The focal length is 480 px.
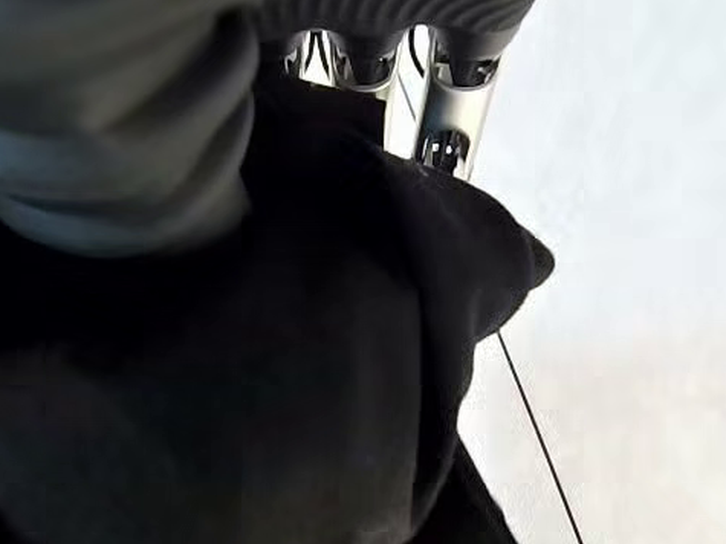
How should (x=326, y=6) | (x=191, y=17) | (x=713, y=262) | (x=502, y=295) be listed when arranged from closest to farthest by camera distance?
(x=191, y=17), (x=326, y=6), (x=502, y=295), (x=713, y=262)

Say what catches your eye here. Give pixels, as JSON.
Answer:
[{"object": "black cloth", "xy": [233, 433]}]

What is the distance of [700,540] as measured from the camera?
0.475m

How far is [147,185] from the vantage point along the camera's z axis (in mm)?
55

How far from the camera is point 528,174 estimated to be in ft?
2.151

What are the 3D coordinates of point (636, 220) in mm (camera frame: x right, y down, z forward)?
(293, -55, 560)

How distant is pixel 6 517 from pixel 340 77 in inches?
4.05

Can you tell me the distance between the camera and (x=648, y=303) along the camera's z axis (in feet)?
1.776

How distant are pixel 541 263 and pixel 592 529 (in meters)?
0.545

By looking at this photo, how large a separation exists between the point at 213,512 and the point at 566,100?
65.9 centimetres

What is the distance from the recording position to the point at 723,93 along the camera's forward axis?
0.496 m

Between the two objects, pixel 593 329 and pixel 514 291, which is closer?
pixel 514 291

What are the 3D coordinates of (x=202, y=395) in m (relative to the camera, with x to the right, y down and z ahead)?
(-0.021, 0.016, 0.061)

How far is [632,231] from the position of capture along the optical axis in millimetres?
563

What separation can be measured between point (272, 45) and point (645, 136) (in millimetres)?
573

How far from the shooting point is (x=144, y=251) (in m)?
0.064

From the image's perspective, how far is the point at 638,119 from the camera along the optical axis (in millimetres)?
559

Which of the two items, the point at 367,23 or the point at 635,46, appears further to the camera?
the point at 635,46
